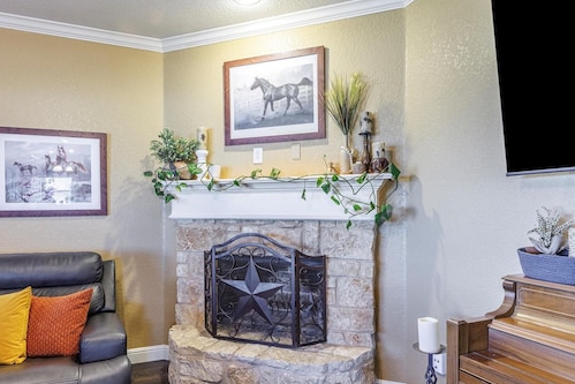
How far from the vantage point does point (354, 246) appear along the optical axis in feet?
8.02

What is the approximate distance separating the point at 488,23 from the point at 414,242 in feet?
4.22

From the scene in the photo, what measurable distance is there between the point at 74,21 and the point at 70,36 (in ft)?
0.46

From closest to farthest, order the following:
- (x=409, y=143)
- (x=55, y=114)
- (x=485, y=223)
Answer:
(x=485, y=223), (x=409, y=143), (x=55, y=114)

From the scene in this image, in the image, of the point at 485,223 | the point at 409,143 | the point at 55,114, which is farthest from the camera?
the point at 55,114

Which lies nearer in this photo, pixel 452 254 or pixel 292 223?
pixel 452 254

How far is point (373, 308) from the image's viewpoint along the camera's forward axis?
7.94 feet

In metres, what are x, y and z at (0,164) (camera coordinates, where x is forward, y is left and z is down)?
(2.70, 2.10, -0.20)

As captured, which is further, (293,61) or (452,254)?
(293,61)

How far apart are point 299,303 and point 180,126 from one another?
1.76 m

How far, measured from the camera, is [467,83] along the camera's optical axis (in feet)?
6.70

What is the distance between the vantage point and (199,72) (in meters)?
3.07

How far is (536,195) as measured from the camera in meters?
1.70

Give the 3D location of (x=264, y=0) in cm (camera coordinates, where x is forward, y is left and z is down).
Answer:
(256, 16, -129)

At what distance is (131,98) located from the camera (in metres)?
3.09

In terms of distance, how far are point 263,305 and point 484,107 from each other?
182 centimetres

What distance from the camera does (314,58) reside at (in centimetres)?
269

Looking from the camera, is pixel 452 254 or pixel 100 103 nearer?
pixel 452 254

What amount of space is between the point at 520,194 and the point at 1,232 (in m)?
3.36

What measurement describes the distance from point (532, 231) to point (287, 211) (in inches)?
56.4

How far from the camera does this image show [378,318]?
248 cm

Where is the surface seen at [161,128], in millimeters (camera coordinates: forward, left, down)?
(3181, 1079, -539)

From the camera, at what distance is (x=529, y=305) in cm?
147
